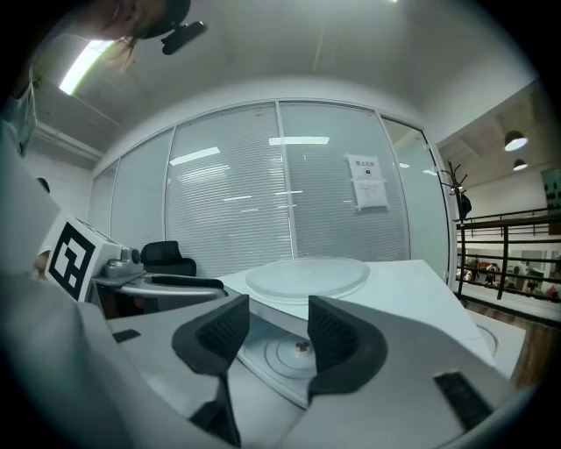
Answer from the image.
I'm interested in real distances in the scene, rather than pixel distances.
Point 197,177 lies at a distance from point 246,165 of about 42 centimeters.
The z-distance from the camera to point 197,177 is 93 centimeters.
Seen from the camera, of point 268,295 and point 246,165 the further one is point 246,165.
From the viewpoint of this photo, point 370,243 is 90 centimeters away.
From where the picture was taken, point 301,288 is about 21 centimeters away.
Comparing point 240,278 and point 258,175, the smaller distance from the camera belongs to point 240,278.
